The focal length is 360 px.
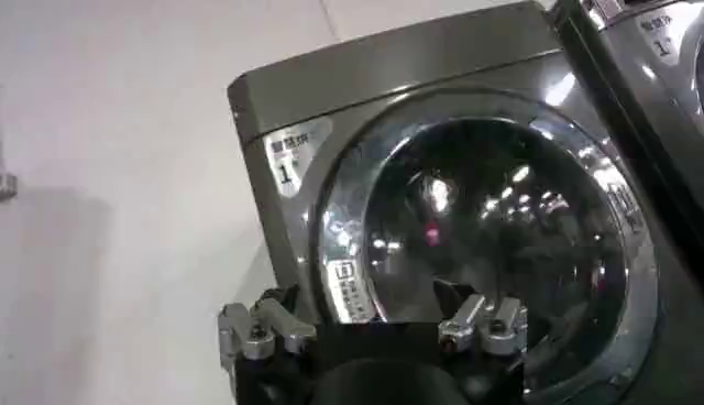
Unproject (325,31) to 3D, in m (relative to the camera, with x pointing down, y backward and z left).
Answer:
(-0.813, -1.674, 0.130)

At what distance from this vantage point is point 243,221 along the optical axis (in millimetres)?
1357

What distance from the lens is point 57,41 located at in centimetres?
156.4

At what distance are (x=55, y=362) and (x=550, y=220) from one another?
149.3 cm

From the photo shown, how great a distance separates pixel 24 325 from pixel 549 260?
5.147ft

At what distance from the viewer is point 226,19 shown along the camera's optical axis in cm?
166.1

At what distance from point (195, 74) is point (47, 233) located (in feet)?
2.722

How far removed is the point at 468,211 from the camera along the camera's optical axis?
2.207 ft

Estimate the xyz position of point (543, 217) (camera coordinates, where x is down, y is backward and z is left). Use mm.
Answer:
(18, -662, -349)

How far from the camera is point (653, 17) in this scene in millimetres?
709

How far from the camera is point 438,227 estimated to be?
0.662m

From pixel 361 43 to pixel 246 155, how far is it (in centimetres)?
30.4

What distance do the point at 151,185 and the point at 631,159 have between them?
1.477 m

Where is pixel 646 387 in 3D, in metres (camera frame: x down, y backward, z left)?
(0.297, -0.594, -0.483)

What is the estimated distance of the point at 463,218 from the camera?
671 millimetres

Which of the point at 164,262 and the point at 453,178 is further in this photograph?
the point at 164,262

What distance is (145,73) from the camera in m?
1.541

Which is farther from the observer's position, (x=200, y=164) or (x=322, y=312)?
(x=200, y=164)

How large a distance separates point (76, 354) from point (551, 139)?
4.892 ft

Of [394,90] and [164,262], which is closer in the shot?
[394,90]

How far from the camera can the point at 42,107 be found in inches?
57.41
